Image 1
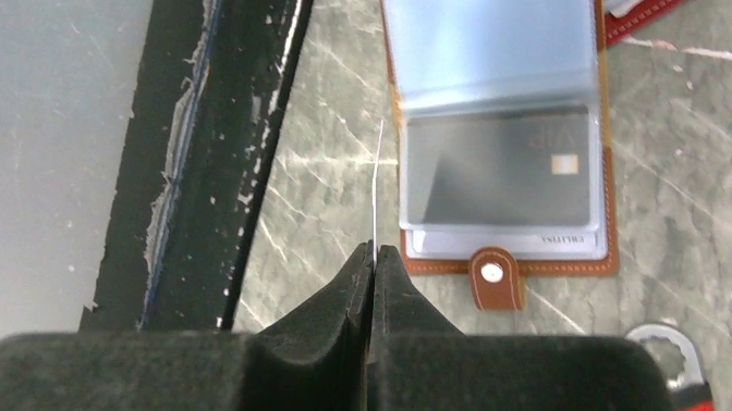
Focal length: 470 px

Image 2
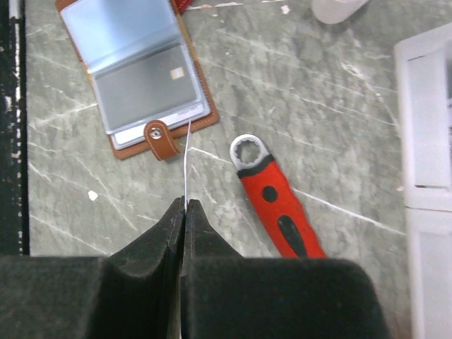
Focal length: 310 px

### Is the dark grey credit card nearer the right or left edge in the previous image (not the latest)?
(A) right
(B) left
A

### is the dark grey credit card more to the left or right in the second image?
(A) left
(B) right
A

